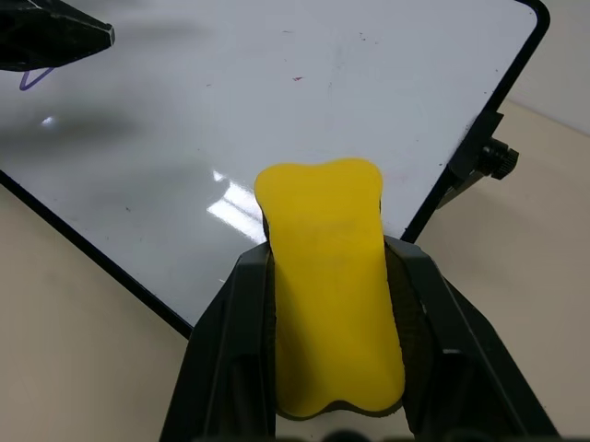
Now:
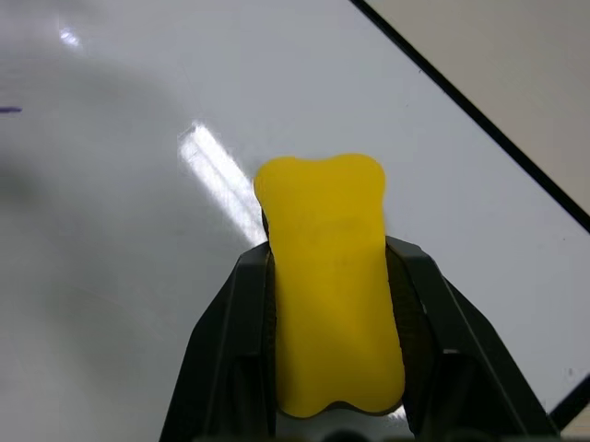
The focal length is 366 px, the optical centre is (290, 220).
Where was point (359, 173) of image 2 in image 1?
moved
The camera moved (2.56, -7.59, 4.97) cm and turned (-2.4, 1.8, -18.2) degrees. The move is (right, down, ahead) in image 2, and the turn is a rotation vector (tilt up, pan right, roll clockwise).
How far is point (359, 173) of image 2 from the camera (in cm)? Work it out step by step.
Same point in image 1: it moved, so can't triangulate
Depth ≈ 9.9 cm
